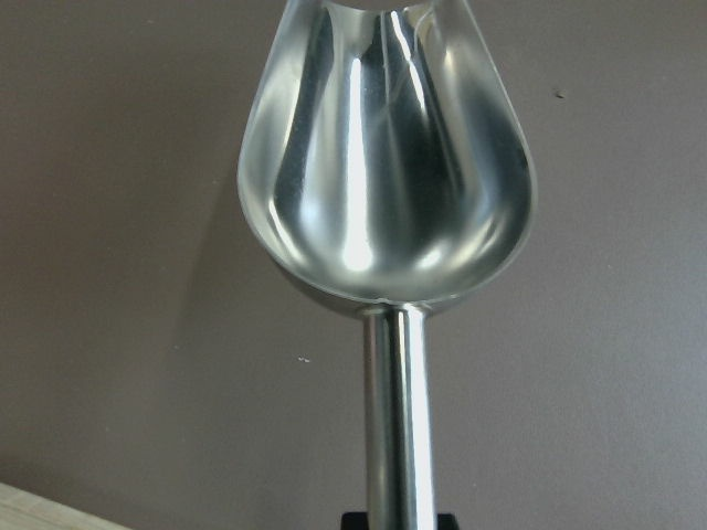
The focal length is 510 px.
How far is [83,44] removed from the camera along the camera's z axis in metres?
0.260

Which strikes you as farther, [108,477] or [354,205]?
[108,477]

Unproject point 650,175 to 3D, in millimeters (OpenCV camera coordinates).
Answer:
(156, -47, 270)

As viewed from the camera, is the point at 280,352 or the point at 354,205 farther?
the point at 280,352

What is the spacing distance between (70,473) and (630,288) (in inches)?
10.92

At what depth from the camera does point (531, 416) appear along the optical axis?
242 mm

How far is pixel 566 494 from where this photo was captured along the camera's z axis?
236 mm

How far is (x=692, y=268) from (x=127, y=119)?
11.66 inches

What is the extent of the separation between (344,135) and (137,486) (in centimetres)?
17.6

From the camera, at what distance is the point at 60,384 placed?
23.0cm

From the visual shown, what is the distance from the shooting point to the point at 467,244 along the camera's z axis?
0.178 metres

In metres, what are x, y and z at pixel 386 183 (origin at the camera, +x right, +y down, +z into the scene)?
(0.011, -0.027, 0.176)

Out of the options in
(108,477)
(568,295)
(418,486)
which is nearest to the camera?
(418,486)

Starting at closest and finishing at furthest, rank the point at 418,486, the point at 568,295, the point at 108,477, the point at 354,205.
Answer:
1. the point at 418,486
2. the point at 354,205
3. the point at 108,477
4. the point at 568,295

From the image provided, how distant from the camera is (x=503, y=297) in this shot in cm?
25.2

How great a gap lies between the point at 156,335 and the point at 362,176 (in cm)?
12.9

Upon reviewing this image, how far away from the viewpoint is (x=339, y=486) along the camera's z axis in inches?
9.05

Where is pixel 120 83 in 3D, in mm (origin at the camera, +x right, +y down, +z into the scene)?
(-118, -91, 258)

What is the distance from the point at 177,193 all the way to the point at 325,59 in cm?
10.5

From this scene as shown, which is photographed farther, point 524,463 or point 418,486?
point 524,463

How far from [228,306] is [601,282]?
0.185 meters

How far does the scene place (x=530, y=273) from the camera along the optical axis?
255 millimetres

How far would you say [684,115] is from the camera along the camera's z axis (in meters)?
0.278
